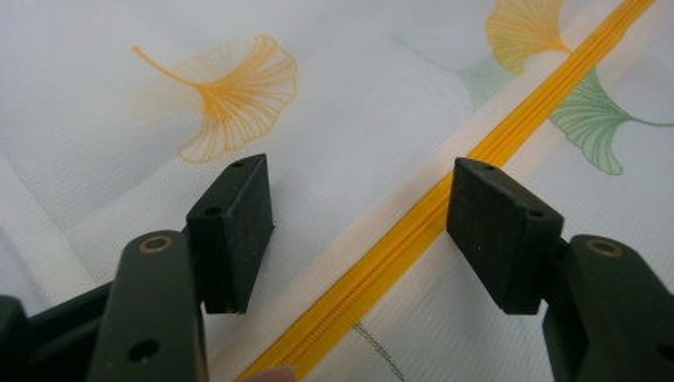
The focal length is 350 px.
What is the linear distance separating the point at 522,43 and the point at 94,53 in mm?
177

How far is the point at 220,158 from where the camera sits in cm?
11.9

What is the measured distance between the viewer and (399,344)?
100mm

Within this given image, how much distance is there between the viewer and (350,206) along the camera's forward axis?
0.382 feet

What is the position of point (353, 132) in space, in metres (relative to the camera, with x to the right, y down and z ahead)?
(0.006, -0.022, 0.128)

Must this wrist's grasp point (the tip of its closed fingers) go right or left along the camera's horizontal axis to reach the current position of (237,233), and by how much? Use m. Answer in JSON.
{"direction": "left", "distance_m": 0.026}

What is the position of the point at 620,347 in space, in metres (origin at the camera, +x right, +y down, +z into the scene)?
(0.040, 0.022, 0.048)

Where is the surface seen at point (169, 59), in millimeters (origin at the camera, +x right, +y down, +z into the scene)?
(-65, -51, 133)

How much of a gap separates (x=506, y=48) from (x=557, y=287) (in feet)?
0.39

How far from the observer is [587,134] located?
0.441 feet

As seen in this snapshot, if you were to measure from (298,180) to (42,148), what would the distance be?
86 mm

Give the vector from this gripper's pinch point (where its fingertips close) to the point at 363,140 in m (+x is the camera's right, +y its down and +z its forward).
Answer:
(0.005, -0.014, 0.019)

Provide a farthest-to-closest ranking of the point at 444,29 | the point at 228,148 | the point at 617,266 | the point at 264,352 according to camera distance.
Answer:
the point at 444,29 > the point at 228,148 > the point at 264,352 > the point at 617,266

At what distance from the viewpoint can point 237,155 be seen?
0.12 m

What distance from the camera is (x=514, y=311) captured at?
7.9cm

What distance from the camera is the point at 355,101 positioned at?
0.438 feet

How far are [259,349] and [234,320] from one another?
0.036ft

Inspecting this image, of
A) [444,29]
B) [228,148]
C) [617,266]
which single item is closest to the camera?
[617,266]

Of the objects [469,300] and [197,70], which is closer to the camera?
[469,300]

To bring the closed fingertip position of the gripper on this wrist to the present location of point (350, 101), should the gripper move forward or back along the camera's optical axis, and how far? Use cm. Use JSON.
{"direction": "forward", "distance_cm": 2.6}

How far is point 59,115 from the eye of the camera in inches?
4.74

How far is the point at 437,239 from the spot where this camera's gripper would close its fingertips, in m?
0.04

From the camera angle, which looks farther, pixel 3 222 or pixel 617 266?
pixel 3 222

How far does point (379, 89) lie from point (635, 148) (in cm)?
10.3

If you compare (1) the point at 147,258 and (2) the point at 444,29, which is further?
(2) the point at 444,29

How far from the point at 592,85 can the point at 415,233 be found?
10.7 cm

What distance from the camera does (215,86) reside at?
0.13 metres
